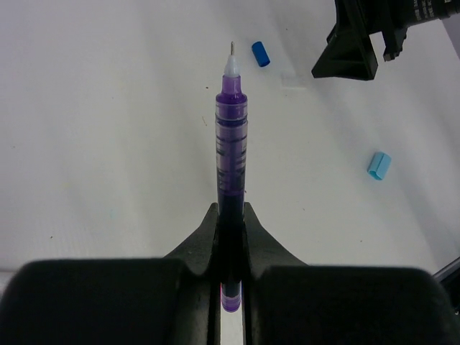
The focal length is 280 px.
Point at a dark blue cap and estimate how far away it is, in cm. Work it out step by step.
Location: (259, 52)
Endpoints: (255, 42), (265, 66)
Span in the image = sqrt((265 - 255)^2 + (66 - 42)^2) = 26 px
Real span: about 3.5 cm
Distance from the camera = focal length * real span / span in the image = 280 * 3.5 / 26 = 37.7 cm
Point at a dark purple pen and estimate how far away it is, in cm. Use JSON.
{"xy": [231, 100], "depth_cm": 8.0}
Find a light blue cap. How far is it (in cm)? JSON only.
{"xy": [377, 169], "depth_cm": 40.2}
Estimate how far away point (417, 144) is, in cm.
46.8
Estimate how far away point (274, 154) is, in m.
0.364
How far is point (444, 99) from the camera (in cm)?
52.4
